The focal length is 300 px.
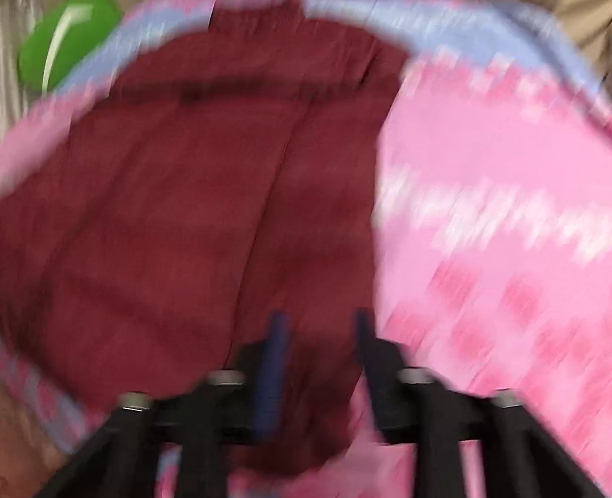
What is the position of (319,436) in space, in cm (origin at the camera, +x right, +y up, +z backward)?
(0.6, -10.5, -14.8)

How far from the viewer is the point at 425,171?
0.261 m

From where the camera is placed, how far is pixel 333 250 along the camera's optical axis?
0.201 meters

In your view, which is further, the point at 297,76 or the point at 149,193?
the point at 297,76

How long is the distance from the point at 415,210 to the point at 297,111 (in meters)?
0.152

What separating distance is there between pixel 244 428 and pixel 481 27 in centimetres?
63.2

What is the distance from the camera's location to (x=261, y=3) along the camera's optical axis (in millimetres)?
504

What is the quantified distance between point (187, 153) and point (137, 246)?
4.04 inches

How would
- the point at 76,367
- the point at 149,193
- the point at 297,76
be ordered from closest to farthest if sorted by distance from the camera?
1. the point at 76,367
2. the point at 149,193
3. the point at 297,76

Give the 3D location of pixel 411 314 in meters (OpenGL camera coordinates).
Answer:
(0.069, -0.044, -0.191)

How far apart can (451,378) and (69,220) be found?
368 mm

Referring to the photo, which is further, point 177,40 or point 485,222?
point 177,40

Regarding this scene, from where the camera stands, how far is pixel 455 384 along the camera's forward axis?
0.525ft

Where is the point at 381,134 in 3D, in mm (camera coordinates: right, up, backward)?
(75, 116, -288)

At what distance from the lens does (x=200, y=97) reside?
0.332 m

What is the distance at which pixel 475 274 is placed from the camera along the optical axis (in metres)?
0.200

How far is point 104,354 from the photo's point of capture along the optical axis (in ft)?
0.553

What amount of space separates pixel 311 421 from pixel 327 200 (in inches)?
5.88

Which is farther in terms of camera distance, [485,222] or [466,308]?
[485,222]

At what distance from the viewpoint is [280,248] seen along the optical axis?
20.8cm

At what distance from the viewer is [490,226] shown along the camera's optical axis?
8.73 inches

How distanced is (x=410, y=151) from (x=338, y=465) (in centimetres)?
27.0

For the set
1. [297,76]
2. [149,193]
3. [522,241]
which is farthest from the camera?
[297,76]
